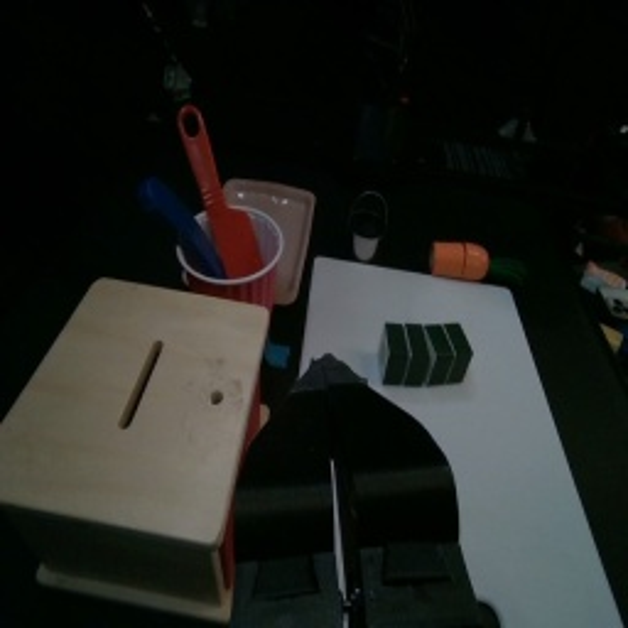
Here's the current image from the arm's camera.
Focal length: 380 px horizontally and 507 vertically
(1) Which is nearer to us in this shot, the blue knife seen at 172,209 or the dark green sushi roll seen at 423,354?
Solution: The blue knife.
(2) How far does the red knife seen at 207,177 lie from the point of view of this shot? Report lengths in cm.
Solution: 33.1 cm.
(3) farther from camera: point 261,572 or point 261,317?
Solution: Point 261,317.
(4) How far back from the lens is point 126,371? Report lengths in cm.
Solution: 22.2 cm.
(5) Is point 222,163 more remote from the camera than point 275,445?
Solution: Yes.
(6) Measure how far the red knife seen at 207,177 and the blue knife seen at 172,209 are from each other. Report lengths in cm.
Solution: 5.6 cm.
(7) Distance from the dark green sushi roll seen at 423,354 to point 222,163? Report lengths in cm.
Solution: 42.9 cm.
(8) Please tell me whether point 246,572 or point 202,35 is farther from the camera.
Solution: Point 202,35.
